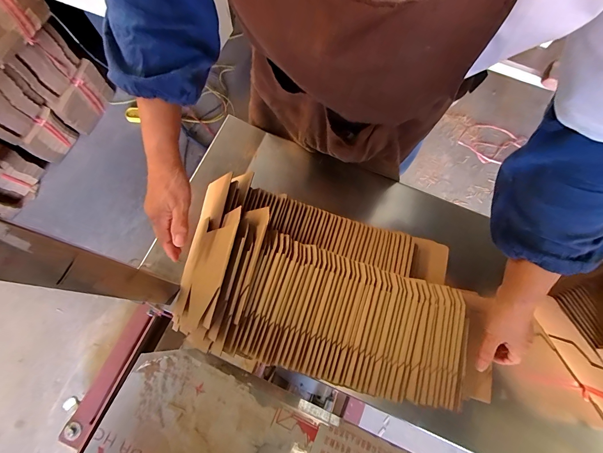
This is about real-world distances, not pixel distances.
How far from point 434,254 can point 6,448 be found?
1334 millimetres

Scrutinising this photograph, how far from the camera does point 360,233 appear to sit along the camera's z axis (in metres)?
0.503

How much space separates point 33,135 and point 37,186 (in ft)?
0.676

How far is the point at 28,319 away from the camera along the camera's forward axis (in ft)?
3.412

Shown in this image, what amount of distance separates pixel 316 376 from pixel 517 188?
0.346 m

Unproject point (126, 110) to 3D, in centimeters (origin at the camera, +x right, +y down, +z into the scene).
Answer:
(-77.3, -51.0, 133.0)

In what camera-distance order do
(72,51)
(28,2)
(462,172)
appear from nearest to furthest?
1. (28,2)
2. (72,51)
3. (462,172)

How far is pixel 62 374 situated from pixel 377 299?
1.155 metres

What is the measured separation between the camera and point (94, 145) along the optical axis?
1287mm

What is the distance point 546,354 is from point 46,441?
1.380 metres

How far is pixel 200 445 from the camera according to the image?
0.481 metres

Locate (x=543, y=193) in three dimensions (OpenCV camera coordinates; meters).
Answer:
(0.280, -0.038, 0.349)

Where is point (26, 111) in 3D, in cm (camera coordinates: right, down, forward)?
(-91.6, -38.2, 100.5)

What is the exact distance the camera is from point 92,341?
1.062 metres

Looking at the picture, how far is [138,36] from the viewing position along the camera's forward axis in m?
0.343

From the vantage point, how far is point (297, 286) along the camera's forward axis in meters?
0.409

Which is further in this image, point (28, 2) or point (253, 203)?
point (28, 2)

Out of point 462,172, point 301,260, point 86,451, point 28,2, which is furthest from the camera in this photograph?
point 462,172

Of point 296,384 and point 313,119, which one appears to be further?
point 296,384

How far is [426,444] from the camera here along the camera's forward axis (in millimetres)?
1111

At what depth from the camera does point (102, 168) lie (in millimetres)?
1297

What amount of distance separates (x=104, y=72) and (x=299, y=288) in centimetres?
137.5
